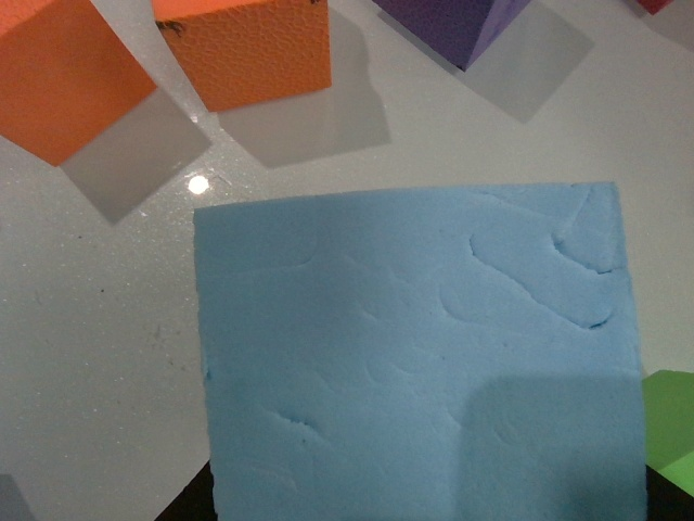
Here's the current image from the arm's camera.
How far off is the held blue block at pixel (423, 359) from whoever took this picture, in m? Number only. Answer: 0.062
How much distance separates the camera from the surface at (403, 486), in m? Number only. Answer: 0.061
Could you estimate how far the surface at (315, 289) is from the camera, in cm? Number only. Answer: 6.3
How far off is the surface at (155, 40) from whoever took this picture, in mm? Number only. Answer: 213
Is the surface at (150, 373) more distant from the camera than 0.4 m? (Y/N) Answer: N.
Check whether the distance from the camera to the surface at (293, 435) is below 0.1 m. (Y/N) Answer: Y.
